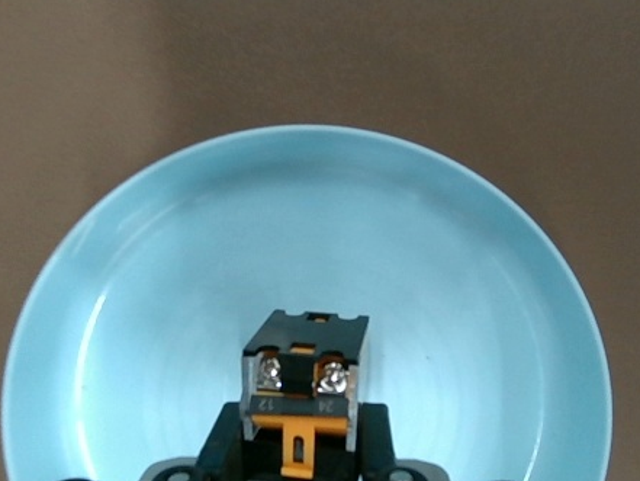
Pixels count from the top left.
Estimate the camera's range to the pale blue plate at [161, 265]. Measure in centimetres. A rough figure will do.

18 cm

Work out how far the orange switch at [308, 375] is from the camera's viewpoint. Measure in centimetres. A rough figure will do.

13 cm

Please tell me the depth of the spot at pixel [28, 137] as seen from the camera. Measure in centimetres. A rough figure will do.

19 cm

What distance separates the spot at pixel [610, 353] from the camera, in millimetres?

191 mm

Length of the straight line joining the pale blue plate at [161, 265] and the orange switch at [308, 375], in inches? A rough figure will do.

3 in

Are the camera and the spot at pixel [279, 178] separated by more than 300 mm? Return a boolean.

false

